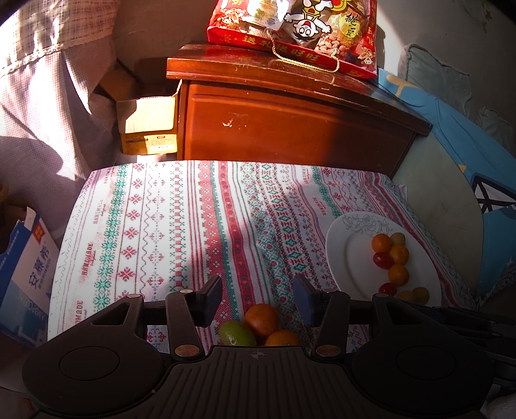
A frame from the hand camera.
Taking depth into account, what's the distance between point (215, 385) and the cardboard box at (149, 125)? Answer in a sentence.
The 3D distance between point (215, 385) and the cardboard box at (149, 125) comes to 48.4 cm.

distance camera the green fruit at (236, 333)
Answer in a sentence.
The distance from the camera to the green fruit at (236, 333) is 18.6 cm.

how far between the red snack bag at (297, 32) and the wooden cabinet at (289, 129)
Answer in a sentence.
The direct distance between the red snack bag at (297, 32) and the wooden cabinet at (289, 129) works out to 25.2 cm.

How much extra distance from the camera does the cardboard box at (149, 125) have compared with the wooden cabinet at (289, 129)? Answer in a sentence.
Compared with the wooden cabinet at (289, 129), the cardboard box at (149, 125) is farther from the lens by 5.6 cm.

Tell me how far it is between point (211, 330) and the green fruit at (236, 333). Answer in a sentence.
The green fruit at (236, 333) lies at a distance from point (211, 330) of about 3.2 cm.

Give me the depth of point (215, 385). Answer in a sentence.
Point (215, 385) is at a depth of 4.7 cm.

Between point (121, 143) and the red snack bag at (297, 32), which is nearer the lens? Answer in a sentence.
The nearer to the camera, of the red snack bag at (297, 32) and point (121, 143), is the red snack bag at (297, 32).

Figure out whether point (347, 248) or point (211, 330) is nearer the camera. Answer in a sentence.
Comparing point (211, 330) with point (347, 248), the nearer to the camera is point (211, 330).

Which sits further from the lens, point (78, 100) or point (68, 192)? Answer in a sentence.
For point (68, 192) versus point (78, 100), the deeper object is point (68, 192).

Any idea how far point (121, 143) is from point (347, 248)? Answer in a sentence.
The vector from point (121, 143) to point (347, 248) has a length of 49.1 cm.

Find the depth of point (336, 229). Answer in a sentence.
Point (336, 229) is at a depth of 31.3 cm.

